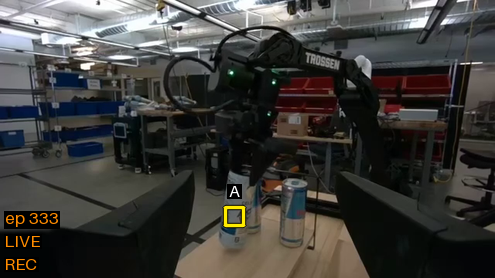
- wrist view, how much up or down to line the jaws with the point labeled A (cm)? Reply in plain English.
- Move 24.2 centimetres down.
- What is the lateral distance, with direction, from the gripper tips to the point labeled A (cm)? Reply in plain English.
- 3.9 centimetres to the left, roughly.
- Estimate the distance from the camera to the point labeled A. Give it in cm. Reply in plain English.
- Depth: 47.7 centimetres.
